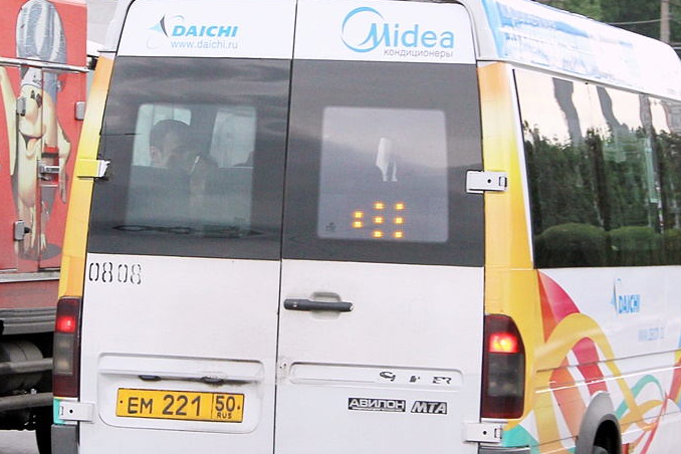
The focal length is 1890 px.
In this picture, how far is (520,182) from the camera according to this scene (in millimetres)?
7085

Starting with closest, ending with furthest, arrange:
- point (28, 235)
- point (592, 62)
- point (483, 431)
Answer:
point (483, 431) < point (592, 62) < point (28, 235)

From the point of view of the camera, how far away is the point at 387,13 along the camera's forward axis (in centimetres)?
727

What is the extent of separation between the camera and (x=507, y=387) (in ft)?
22.8

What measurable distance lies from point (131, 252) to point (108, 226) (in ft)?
0.46

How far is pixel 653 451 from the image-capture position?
879 centimetres

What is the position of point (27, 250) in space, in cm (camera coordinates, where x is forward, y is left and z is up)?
(1140, 188, -14)

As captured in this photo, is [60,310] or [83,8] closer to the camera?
[60,310]

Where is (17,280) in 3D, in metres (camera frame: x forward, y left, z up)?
(11.25, 1.91, -0.32)

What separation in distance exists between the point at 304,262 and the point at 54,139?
4.82 metres

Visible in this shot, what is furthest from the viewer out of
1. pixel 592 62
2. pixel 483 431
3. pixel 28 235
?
pixel 28 235

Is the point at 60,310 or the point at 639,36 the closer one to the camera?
the point at 60,310

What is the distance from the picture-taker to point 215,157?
23.9 ft

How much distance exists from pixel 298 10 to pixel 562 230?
1.35 metres

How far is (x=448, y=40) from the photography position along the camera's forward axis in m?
7.18

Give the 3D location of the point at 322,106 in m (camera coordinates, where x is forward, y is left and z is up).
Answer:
(7.25, 0.07, 0.46)

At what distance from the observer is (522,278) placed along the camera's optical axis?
7.01 meters

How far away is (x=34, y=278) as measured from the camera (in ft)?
37.5

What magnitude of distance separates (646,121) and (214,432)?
9.44 ft

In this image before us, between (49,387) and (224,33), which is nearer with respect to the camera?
(224,33)

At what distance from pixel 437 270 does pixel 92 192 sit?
1.41 metres

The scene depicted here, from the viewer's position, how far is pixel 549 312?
722 cm

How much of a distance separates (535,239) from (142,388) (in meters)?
1.61
